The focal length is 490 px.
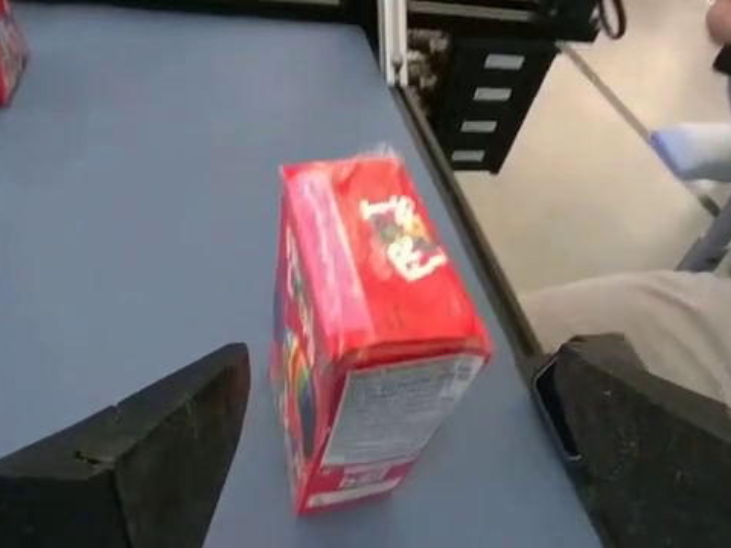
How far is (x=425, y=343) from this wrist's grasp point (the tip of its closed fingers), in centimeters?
0.9

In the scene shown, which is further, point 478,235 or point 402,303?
point 478,235

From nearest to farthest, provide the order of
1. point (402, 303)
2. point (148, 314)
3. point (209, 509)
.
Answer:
point (209, 509)
point (402, 303)
point (148, 314)

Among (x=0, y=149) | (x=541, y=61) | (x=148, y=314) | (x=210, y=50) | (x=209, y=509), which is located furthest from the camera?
(x=541, y=61)

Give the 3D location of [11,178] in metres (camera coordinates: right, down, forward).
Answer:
(-0.208, -0.056, 0.285)

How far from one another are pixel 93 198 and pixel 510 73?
468 millimetres

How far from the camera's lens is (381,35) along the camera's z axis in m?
0.437

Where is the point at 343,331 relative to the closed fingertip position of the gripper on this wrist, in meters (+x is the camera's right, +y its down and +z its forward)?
(-0.014, -0.007, 0.005)

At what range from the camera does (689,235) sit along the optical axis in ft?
5.692

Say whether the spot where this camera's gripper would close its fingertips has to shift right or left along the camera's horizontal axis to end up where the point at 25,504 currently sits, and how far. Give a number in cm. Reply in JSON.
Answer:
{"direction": "left", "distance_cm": 4.1}

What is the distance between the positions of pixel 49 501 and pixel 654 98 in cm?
287.6

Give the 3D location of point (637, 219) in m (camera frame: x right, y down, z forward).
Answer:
(0.957, -0.190, 1.737)

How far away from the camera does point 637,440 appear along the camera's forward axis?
3.15 inches

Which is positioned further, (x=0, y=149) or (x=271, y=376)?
(x=0, y=149)

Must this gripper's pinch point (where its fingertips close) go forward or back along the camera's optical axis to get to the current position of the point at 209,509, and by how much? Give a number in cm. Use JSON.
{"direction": "back", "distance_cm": 2.5}

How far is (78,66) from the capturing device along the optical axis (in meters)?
0.364

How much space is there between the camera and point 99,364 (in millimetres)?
225

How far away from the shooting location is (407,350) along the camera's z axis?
0.115 m

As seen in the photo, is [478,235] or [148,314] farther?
[478,235]

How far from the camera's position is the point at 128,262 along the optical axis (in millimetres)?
264

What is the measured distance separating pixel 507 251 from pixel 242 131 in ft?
4.185

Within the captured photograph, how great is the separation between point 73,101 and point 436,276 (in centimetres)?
32.8

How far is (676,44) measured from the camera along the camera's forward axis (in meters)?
2.869

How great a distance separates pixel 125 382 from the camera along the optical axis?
22.2cm

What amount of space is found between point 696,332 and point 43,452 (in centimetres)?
65.8

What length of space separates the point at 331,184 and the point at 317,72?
316 millimetres

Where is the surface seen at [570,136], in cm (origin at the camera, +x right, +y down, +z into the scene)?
(82.8, -55.7, 199.9)
